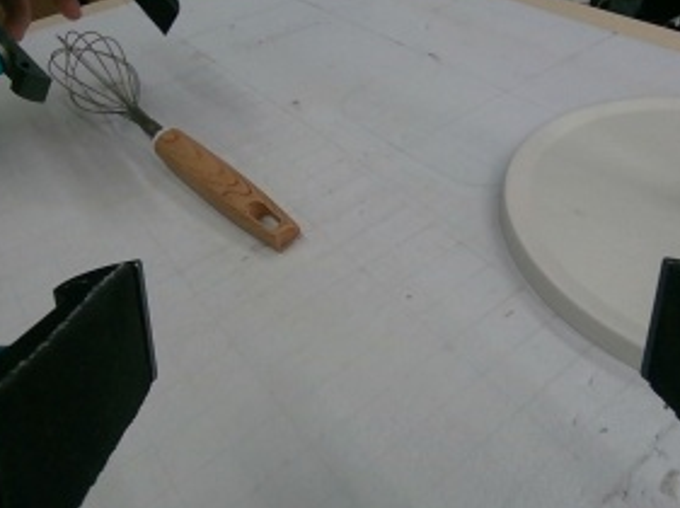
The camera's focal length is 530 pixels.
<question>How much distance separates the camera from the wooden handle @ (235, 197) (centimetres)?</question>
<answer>approx. 27.9 centimetres</answer>
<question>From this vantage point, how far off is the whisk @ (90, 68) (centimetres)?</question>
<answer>approx. 43.9 centimetres</answer>
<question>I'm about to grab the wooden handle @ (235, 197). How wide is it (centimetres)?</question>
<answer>approx. 2.1 centimetres</answer>
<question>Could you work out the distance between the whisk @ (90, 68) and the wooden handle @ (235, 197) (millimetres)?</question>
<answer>approx. 256 millimetres</answer>
